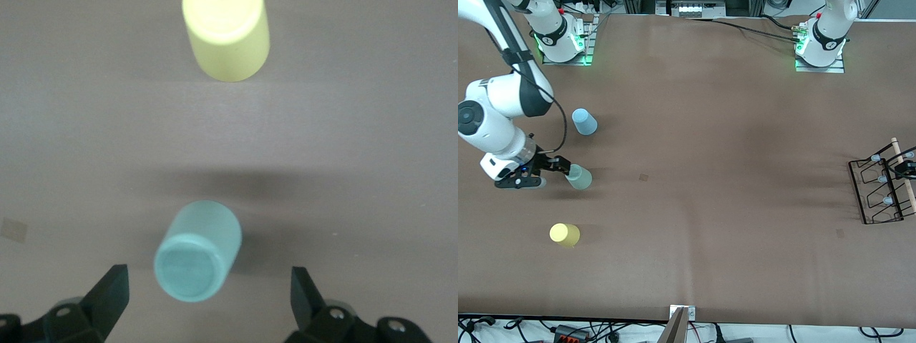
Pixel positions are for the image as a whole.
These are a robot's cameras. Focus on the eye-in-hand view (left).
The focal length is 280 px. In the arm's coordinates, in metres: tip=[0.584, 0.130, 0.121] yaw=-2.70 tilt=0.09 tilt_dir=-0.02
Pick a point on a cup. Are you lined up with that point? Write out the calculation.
Cup: at (197, 248)
Where the gripper would land: (222, 242)
Error right in the picture ≈ -0.017 m
Error up in the picture ≈ -0.001 m
Picture right, in the arm's axes = (cos(yaw), sin(yaw)) = (cos(-2.70), sin(-2.70)) = (-0.904, -0.427)
Picture up, in the arm's axes = (-sin(yaw), cos(yaw)) = (0.427, -0.904)
Move = error right * picture right + error up * picture up = -0.017 * (-0.904, -0.427) + (-0.001) * (0.427, -0.904) = (0.015, 0.008) m
New position = tip + move = (0.584, 0.130) + (0.015, 0.008) = (0.599, 0.138) m
Length of the move = sqrt(0.015^2 + 0.008^2) = 0.017 m
Lined up (within 0.02 m)? 0.017 < 0.02, so yes
